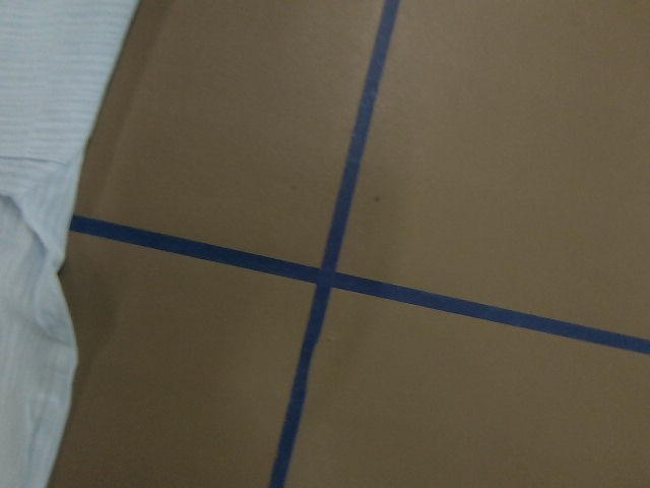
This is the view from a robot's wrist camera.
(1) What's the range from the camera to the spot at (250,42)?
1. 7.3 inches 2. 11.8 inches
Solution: 2
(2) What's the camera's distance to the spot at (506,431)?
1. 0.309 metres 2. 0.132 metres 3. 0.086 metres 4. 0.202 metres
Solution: 1
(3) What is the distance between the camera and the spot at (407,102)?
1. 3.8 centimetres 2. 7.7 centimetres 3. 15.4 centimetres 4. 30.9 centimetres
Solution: 4
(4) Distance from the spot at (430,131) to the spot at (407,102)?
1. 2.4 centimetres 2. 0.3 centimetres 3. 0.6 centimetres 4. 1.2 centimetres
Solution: 1
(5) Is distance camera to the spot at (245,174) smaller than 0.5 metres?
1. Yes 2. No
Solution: 1
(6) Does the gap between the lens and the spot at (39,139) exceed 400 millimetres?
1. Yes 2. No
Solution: 2
